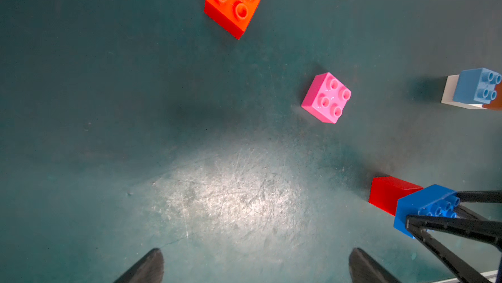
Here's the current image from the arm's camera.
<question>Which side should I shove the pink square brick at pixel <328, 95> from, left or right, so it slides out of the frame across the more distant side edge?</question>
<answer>right</answer>
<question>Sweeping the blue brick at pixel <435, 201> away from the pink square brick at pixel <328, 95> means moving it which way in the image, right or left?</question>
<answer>right</answer>
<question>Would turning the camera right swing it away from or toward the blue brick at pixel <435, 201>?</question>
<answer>toward</answer>
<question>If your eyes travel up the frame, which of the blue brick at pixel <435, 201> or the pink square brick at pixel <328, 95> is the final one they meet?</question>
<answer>the pink square brick</answer>
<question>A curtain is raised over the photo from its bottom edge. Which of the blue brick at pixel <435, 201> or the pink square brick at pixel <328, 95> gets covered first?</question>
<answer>the blue brick</answer>
